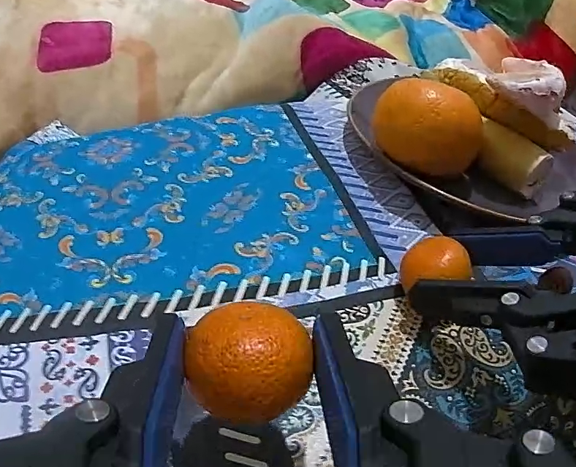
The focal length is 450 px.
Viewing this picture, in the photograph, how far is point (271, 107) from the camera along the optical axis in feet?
1.077

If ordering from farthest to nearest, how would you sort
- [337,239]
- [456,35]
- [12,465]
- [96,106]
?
[456,35]
[96,106]
[337,239]
[12,465]

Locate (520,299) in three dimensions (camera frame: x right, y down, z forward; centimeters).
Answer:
(8.4, 2.4, 14.5)

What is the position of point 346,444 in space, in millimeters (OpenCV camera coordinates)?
(12, 40, 77)

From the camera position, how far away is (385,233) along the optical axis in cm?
23.7

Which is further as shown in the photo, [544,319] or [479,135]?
[479,135]

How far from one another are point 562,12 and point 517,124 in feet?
1.863

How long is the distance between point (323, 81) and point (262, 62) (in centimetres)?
7.1

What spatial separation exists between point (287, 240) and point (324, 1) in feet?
1.961

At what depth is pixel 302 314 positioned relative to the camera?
0.193 m

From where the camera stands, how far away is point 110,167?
25.2cm

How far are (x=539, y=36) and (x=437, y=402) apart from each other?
2.415 ft

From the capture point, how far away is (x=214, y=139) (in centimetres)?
28.6

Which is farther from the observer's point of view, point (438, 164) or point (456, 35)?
point (456, 35)

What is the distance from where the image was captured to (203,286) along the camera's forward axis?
0.649 feet

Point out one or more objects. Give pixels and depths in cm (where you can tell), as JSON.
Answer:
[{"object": "blue patterned cloth", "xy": [162, 201], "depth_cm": 23.7}, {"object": "plate", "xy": [366, 122]}, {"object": "crumpled colourful blanket", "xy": [176, 33], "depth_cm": 48.3}]

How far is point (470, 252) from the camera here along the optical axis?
0.202 m

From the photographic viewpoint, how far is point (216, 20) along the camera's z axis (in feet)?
1.690
